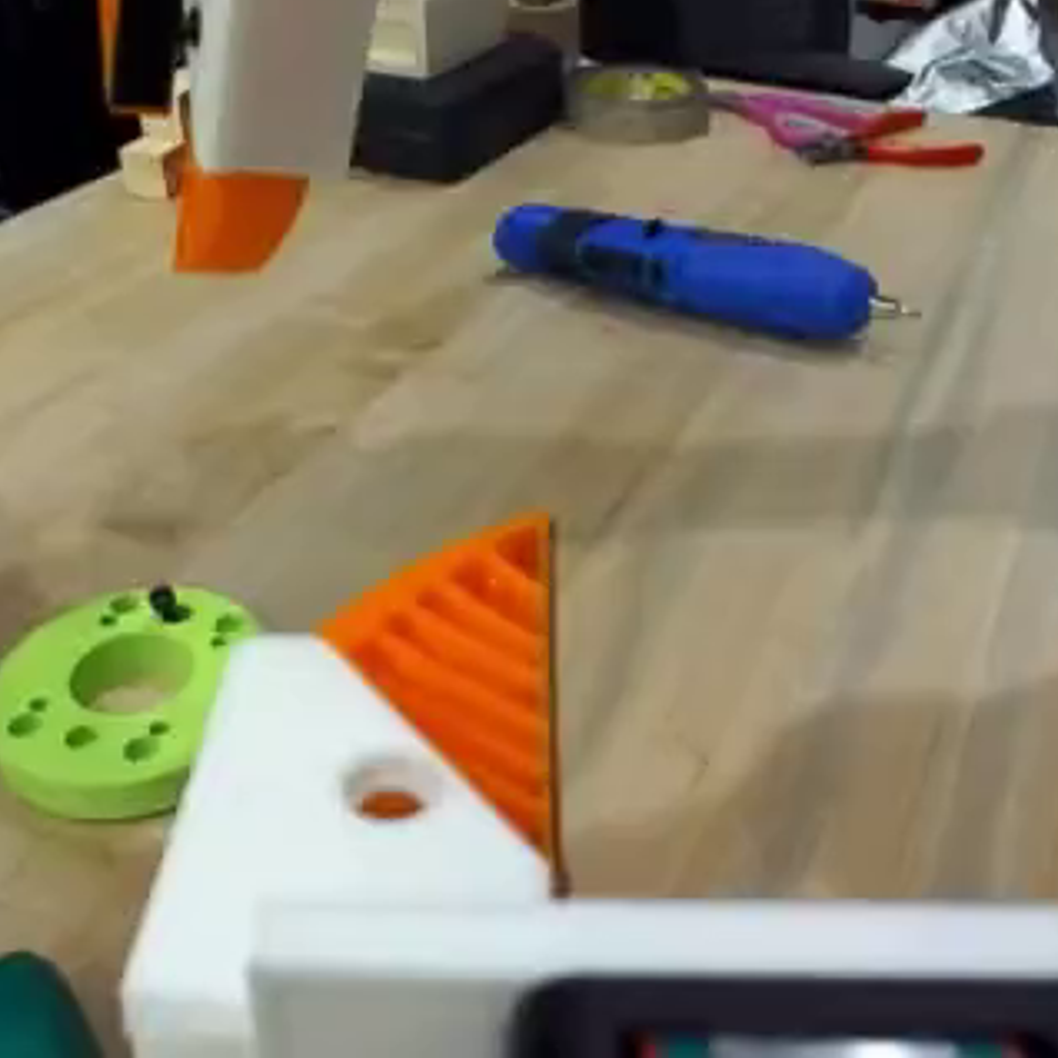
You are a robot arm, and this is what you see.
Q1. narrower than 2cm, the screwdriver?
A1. No

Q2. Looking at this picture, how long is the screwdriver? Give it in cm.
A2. 22.3cm

